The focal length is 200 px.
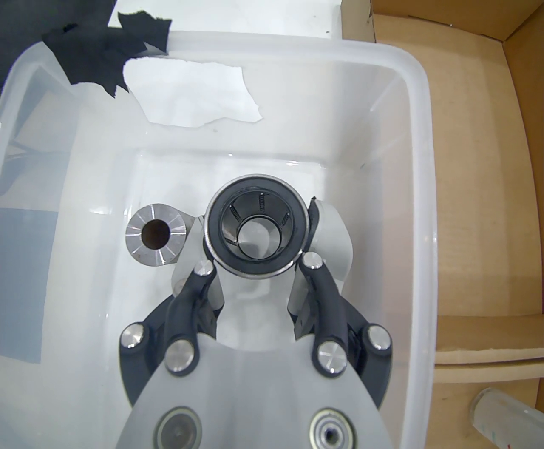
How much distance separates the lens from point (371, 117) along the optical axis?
110mm

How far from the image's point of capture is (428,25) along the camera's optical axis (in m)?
0.200

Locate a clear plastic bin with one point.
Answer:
(414, 179)

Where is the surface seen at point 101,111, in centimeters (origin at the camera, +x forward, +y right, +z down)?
(13.1, -11.1, -7.0)

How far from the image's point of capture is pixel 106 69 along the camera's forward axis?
10.0 centimetres

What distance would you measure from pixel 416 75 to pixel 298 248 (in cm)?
9.4

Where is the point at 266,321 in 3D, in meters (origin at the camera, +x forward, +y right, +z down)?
(0.162, 0.000, 0.085)

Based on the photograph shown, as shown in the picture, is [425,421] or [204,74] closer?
[425,421]

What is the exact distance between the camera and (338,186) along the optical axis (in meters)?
0.162

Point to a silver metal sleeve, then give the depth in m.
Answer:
(155, 239), 0.124 m

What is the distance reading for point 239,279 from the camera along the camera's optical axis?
0.547 feet

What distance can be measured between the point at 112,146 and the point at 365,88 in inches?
7.46

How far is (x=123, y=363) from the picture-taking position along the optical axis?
6.1cm

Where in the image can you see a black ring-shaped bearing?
(222, 222)

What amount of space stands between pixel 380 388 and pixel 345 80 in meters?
0.125

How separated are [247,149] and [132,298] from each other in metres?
0.156

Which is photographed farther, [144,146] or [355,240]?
[144,146]

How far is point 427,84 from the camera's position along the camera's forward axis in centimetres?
8.2

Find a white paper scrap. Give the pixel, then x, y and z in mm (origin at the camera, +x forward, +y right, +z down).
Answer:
[191, 96], at (117, -44, -70)

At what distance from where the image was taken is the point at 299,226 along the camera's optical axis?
104 millimetres
